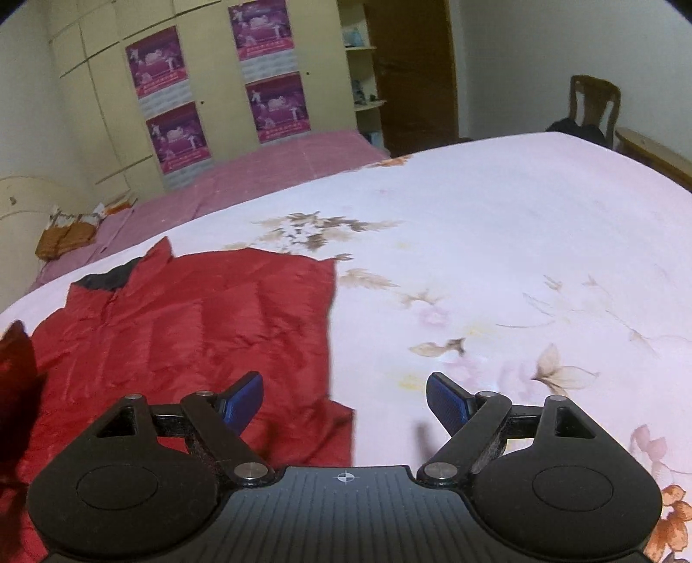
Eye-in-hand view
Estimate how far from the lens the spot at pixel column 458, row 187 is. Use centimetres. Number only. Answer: 43.7
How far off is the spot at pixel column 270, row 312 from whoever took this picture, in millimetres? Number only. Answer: 270
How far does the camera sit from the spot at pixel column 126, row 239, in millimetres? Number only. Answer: 1291
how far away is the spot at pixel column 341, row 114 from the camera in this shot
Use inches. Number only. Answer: 83.9
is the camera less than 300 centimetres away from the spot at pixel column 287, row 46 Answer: Yes
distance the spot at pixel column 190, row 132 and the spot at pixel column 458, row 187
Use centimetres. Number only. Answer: 216.1
